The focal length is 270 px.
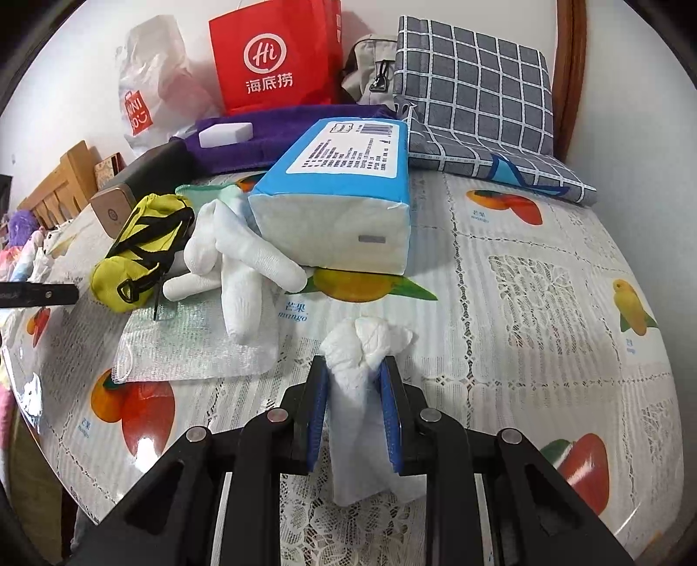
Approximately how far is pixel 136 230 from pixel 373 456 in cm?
22.5

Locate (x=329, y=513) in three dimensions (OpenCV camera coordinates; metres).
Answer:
(-0.010, 0.089, 0.083)

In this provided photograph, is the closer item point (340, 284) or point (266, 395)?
point (266, 395)

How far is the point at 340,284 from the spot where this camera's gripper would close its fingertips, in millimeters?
54

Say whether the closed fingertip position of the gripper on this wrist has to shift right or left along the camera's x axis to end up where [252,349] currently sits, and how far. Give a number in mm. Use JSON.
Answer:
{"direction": "left", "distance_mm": 50}

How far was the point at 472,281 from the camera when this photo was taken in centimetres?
15.9

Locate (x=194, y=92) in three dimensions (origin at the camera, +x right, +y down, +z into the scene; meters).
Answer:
(-0.319, -0.406, 0.344)

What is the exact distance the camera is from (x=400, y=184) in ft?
0.429

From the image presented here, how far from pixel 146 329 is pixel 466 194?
0.280 metres

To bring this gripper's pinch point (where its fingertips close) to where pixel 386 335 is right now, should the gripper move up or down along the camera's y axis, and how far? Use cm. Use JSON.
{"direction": "up", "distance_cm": 1.8}

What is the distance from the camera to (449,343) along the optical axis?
0.132m

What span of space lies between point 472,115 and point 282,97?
1.082 feet

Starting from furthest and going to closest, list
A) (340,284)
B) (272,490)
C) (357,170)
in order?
1. (340,284)
2. (357,170)
3. (272,490)

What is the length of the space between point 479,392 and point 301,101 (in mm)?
505

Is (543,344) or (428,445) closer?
(428,445)

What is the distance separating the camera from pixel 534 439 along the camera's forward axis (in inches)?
3.73

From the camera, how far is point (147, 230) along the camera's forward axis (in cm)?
15.4

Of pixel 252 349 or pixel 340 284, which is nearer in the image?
pixel 252 349

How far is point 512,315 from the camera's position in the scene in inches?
5.58

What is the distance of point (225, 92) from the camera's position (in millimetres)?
369

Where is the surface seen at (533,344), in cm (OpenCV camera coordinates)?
(10.3, 2.8, 12.8)

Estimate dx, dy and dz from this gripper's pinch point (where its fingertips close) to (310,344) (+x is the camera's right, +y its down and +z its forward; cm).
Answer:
(-2.4, -1.2, 0.5)

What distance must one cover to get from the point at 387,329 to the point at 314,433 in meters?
0.069

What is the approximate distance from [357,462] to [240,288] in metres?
0.100

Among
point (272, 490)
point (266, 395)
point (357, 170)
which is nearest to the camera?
point (272, 490)

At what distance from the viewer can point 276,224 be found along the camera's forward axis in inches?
5.69

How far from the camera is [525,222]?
0.204 meters
